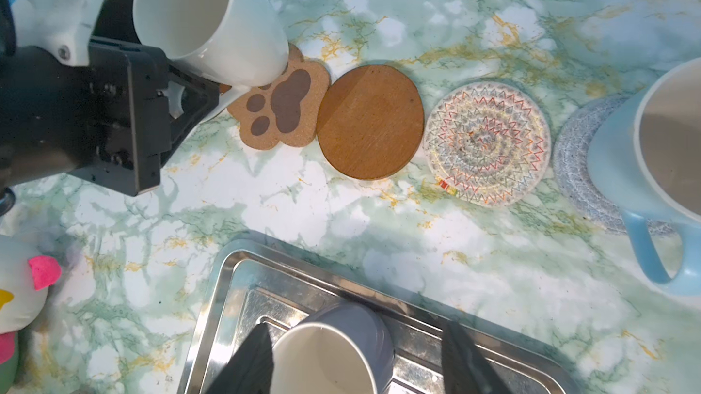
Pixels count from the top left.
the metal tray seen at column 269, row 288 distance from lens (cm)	33
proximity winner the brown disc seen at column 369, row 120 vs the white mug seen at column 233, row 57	white mug
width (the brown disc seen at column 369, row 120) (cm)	11
